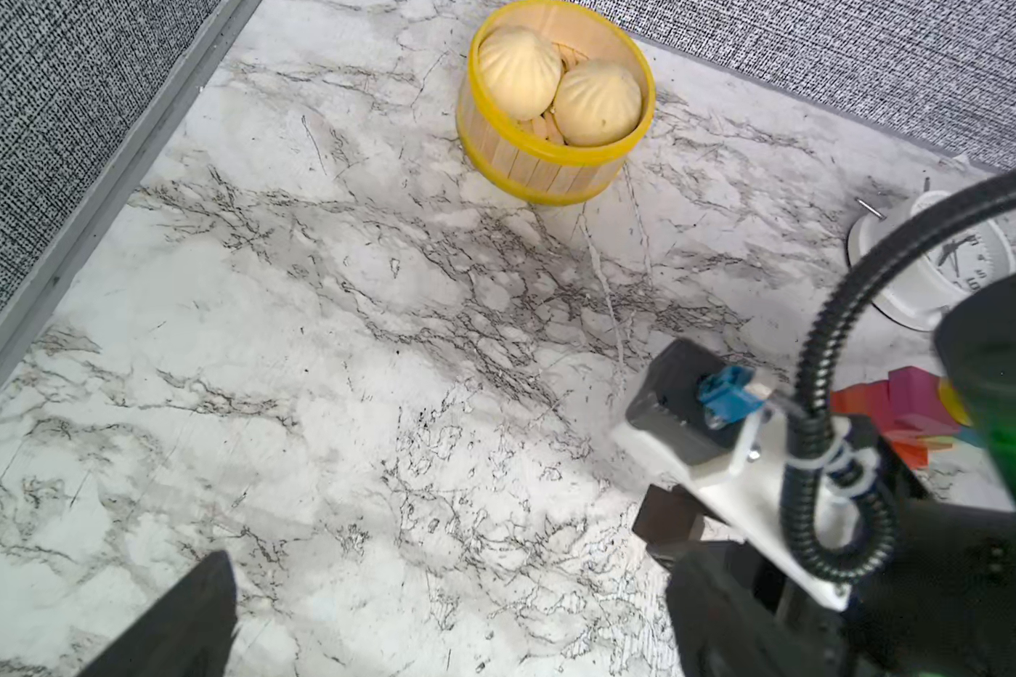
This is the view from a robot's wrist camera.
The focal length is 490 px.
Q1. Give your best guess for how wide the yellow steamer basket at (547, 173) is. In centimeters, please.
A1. The width across the yellow steamer basket at (547, 173) works out to 15.5 centimeters.

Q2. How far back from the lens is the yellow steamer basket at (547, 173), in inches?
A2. The yellow steamer basket at (547, 173) sits 15.7 inches from the camera.

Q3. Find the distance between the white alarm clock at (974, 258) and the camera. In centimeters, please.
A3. Along the camera's viewing axis, the white alarm clock at (974, 258) is 43.1 centimeters out.

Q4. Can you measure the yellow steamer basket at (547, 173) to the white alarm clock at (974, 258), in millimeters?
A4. The actual distance between the yellow steamer basket at (547, 173) and the white alarm clock at (974, 258) is close to 390 millimeters.

